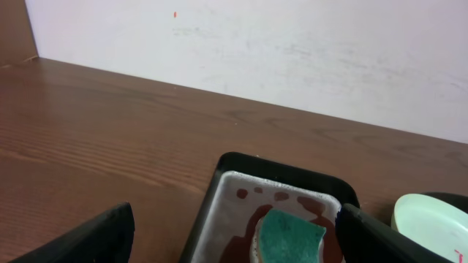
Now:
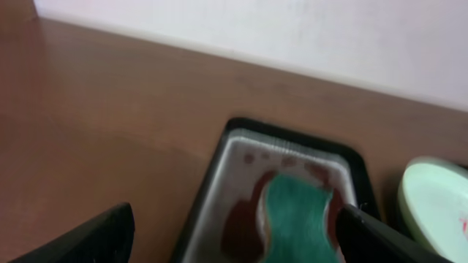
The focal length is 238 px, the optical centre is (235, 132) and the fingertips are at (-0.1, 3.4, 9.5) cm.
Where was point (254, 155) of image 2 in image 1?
[247, 190]
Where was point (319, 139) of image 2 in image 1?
[310, 172]
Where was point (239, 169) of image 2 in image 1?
[232, 205]
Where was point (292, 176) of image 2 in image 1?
[286, 210]
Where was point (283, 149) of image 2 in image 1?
[275, 183]
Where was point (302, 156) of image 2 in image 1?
[294, 189]
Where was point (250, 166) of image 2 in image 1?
[243, 201]
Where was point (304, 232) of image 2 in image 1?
out of view
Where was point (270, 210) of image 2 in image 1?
[264, 247]
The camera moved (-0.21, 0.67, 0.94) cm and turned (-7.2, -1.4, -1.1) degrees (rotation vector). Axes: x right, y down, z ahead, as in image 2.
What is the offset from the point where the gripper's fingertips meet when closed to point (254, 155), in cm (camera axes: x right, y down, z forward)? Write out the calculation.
In image 1: (247, 190)
Lens distortion: small
With the camera's turn undone = (247, 190) rotated by (7.2, 1.4, 1.1) degrees = (252, 159)
Disparity in y = 159 - 155 = 4 px, too small to triangulate
Estimated depth: about 32.2 cm
Right of the camera = (x - centre x) * depth / focal length = (254 - 235) * 32.2 / 238 = 2.6 cm
Down from the camera = (y - centre y) * depth / focal length = (155 - 132) * 32.2 / 238 = 3.1 cm
Offset = (right, down, depth) - fingertips = (2.6, 3.1, 32.2) - (-0.1, 3.4, 9.5) = (2.7, -0.3, 22.7) cm
Is that point where the fingertips would close? no
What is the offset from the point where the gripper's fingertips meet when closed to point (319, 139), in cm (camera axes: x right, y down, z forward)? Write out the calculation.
In image 1: (310, 172)
Lens distortion: small
With the camera's turn undone = (310, 172) rotated by (7.2, 1.4, 1.1) degrees = (315, 143)
Disparity in x = 315 - 319 = -4 px, too small to triangulate
Estimated depth: about 32.7 cm
Right of the camera = (x - centre x) * depth / focal length = (319 - 235) * 32.7 / 238 = 11.5 cm
Down from the camera = (y - centre y) * depth / focal length = (139 - 132) * 32.7 / 238 = 1.0 cm
Offset = (right, down, depth) - fingertips = (11.5, 1.0, 32.7) - (-0.1, 3.4, 9.5) = (11.6, -2.4, 23.2) cm
Is that point where the fingertips would close? no
